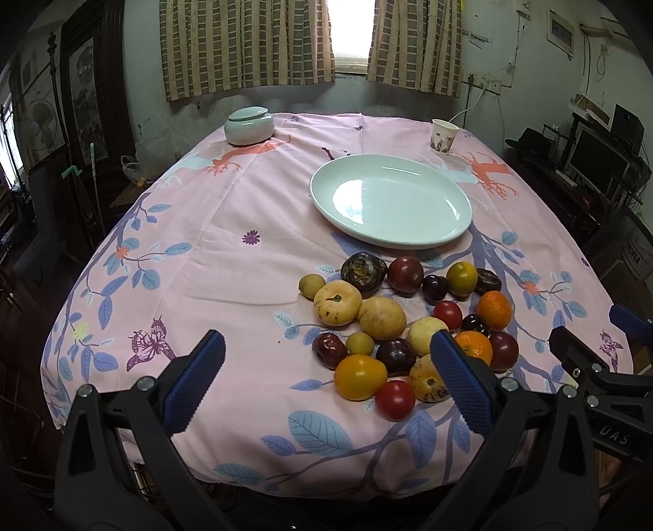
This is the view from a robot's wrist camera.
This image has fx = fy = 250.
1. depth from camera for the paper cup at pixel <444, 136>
517 mm
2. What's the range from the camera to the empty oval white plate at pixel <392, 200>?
388 mm
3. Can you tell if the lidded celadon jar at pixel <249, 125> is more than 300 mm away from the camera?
Yep
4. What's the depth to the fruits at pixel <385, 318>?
213 mm
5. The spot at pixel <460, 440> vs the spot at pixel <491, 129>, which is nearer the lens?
The spot at pixel <460, 440>
